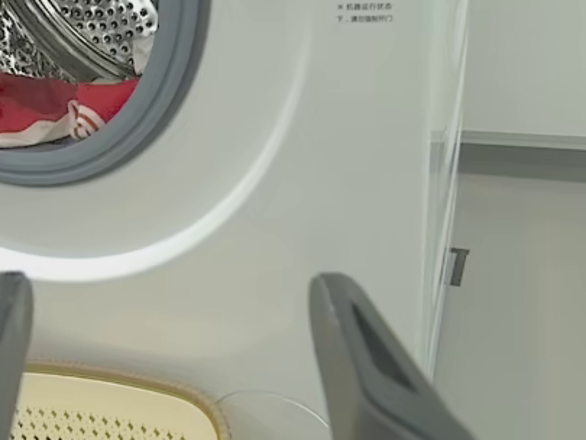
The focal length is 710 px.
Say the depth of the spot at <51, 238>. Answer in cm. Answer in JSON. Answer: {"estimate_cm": 52.6}
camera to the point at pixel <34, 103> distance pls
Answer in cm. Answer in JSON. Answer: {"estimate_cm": 55.6}
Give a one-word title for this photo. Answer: Laundry
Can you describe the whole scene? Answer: The view looks past two grey gripper fingers at the front of a white front-loading washing machine. Its round opening shows a metal drum with red and white fabric inside. A cream-coloured item with small holes and a tan rim sits at the bottom left, and pale surfaces are visible to the right.
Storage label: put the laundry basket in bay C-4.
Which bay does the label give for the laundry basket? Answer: The label says the laundry basket goes in bay C-4.
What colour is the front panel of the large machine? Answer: White
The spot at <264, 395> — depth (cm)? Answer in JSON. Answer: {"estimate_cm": 53.4}
